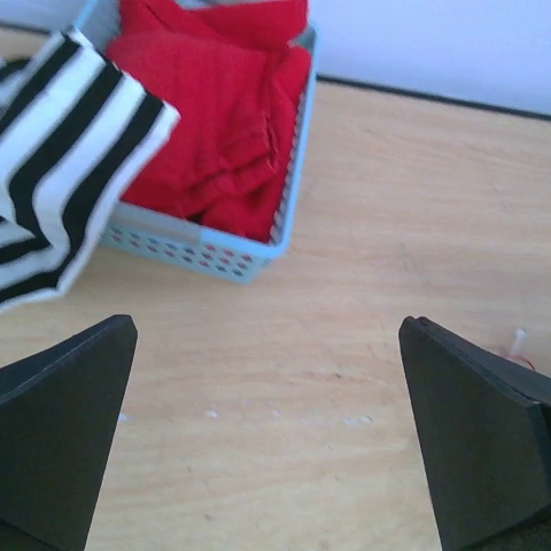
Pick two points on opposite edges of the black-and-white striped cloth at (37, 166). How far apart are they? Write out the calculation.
Physical size ≈ 18.7 cm
Edges: (37, 54), (37, 300)
Size in pixels = 300 - 54 = 246 px
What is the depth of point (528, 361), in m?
0.46
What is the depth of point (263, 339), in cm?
38.9
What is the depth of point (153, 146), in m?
0.35
